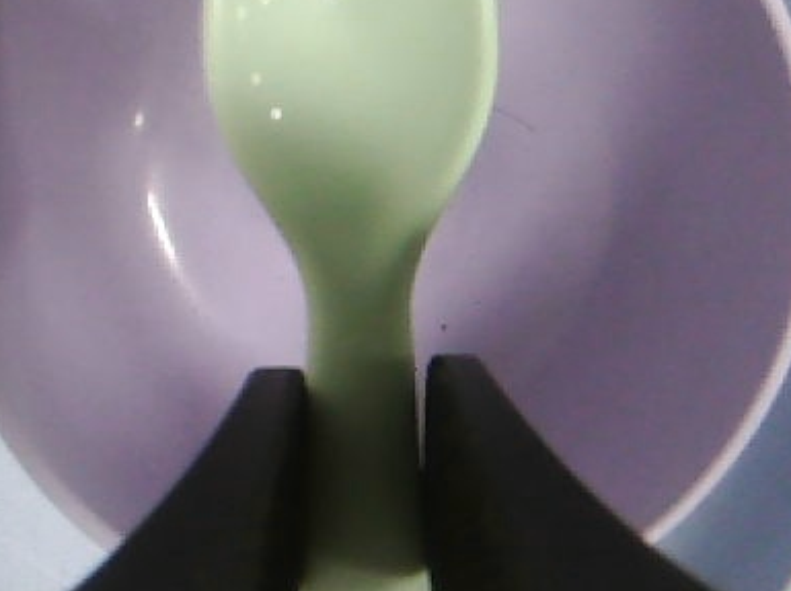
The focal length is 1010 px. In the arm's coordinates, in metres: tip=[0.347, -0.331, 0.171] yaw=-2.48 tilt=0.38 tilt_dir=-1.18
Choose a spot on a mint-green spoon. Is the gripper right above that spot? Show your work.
Mint-green spoon: pixel (348, 1)
Spot straight below the gripper: (365, 423)
Error right in the picture ≈ -0.002 m
Error up in the picture ≈ 0.051 m
Picture right, in the arm's axes = (cos(yaw), sin(yaw)) = (cos(-2.48), sin(-2.48)) = (-0.789, -0.614)
Picture up, in the arm's axes = (-sin(yaw), cos(yaw)) = (0.614, -0.789)
Move = error right × picture right + error up × picture up = -0.002 × (-0.789, -0.614) + 0.051 × (0.614, -0.789) = (0.033, -0.039) m
New position = tip + move = (0.347, -0.331) + (0.033, -0.039) = (0.380, -0.370) m
Distance to move = √(0.033² + (-0.039)²) = 0.051 m
Lined up (within 0.02 m)? 0.051 ≥ 0.02, so no
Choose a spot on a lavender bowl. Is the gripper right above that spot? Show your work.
Lavender bowl: pixel (621, 257)
Spot straight below the gripper: (365, 423)
Error right in the picture ≈ 0.058 m
Error up in the picture ≈ 0.013 m
Picture right, in the arm's axes = (cos(yaw), sin(yaw)) = (cos(-2.48), sin(-2.48)) = (-0.789, -0.614)
Picture up, in the arm's axes = (-sin(yaw), cos(yaw)) = (0.614, -0.789)
Move = error right × picture right + error up × picture up = 0.058 × (-0.789, -0.614) + 0.013 × (0.614, -0.789) = (-0.038, -0.046) m
New position = tip + move = (0.347, -0.331) + (-0.038, -0.046) = (0.309, -0.377) m
Distance to move = √((-0.038)² + (-0.046)²) = 0.060 m
Lined up (within 0.02 m)? 0.060 ≥ 0.02, so no
